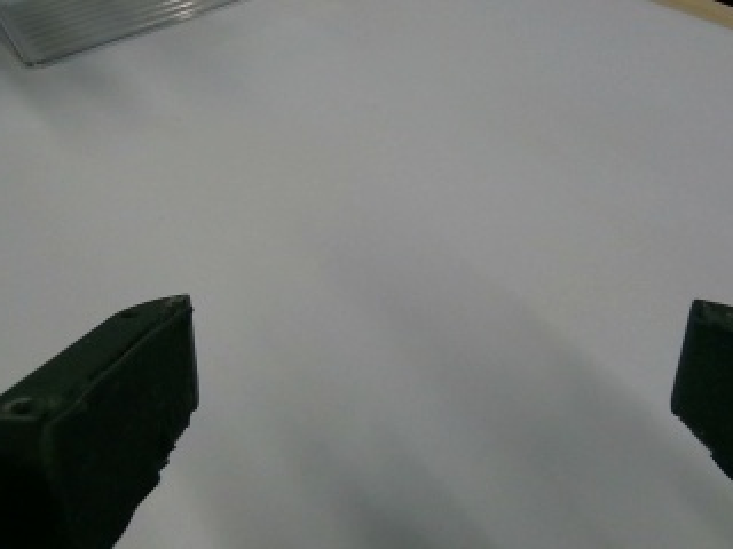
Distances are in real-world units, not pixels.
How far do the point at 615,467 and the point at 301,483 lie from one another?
0.094 metres

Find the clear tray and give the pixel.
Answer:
(95, 26)

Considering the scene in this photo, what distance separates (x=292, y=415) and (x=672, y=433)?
0.121 meters

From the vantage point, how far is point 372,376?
0.169 meters

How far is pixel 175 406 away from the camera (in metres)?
0.083

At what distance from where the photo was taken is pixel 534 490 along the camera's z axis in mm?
144

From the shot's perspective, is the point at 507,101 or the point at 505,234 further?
the point at 507,101

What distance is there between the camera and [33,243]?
0.213 metres

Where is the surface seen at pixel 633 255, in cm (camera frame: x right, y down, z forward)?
(11.0, -0.8, 20.0)

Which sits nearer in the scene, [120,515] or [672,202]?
[120,515]

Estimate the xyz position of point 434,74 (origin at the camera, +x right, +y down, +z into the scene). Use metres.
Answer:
(0.040, -0.118, 0.291)

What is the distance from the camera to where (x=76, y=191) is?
23.4 centimetres

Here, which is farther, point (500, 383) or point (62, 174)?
point (62, 174)

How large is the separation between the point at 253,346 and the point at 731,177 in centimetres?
23.1

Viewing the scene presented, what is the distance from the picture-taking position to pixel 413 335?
179 millimetres

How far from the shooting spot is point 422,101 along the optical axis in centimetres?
27.3

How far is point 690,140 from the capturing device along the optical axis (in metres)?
0.247
